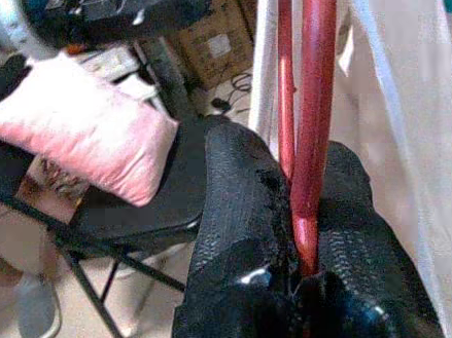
What would the pink cushion at 64,115 measure tip to tip? Give it in mm. Just the number.
Answer: 337
What's the depth to the pink cushion at 64,115? Give it in mm. Just the number.
Answer: 838
Quick one: is the pink cushion at 64,115 under 490mm wide?
Answer: Yes
